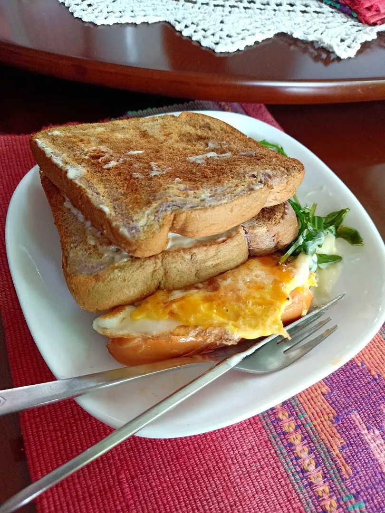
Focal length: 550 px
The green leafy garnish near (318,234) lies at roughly 25.8 centimetres from the camera.
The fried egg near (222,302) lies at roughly 23.0 centimetres from the camera.
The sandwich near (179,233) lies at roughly 23.4 centimetres from the camera.
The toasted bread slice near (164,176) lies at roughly 24.6 centimetres from the camera.
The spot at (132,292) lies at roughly 23.4 centimetres from the camera.
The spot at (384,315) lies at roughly 23.9 centimetres from the camera.
